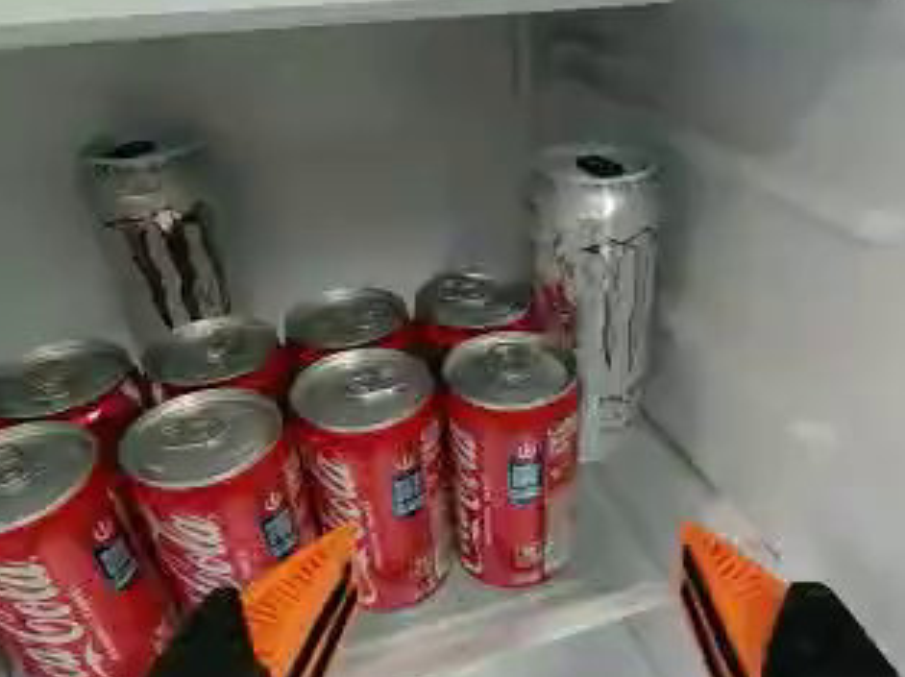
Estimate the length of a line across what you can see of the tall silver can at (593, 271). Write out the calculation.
True size ≈ 15.7 cm
Edge pixels: (593, 145), (593, 459)
Apparent size = 459 - 145 = 314 px
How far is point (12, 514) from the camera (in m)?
0.21
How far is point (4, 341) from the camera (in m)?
0.40
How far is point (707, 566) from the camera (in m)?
0.17
